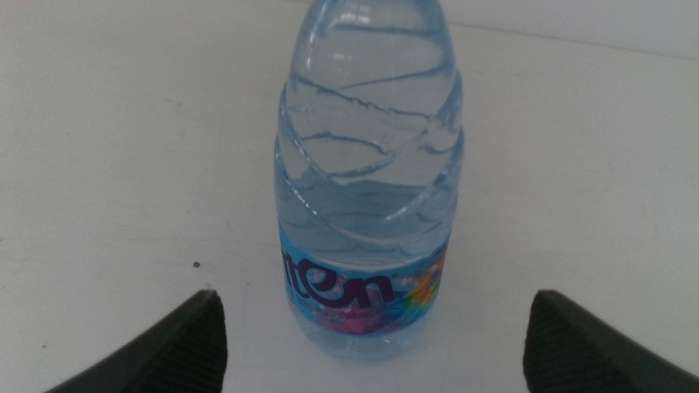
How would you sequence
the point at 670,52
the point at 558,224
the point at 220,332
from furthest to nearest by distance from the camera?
the point at 670,52 → the point at 558,224 → the point at 220,332

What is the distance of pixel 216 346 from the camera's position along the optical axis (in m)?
0.111

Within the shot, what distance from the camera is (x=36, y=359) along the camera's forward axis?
0.196 m

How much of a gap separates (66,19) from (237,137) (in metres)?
0.242

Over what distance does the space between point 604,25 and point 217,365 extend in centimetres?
46.9

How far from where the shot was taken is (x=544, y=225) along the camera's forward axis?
0.892 ft

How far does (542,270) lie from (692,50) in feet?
1.097

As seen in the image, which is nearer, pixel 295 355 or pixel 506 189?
pixel 295 355

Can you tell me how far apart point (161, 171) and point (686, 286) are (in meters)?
0.284

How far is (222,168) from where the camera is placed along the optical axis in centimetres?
29.1

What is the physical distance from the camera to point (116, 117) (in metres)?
0.328

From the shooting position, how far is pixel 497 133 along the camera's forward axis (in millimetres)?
339

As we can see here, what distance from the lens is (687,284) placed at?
245mm

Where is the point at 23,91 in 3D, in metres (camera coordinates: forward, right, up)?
(0.345, -0.227, 0.073)

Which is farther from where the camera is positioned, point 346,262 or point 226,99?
point 226,99

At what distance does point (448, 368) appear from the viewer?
20.6 cm

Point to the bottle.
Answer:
(369, 187)

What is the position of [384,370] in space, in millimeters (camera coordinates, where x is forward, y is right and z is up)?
(204, 15, -72)
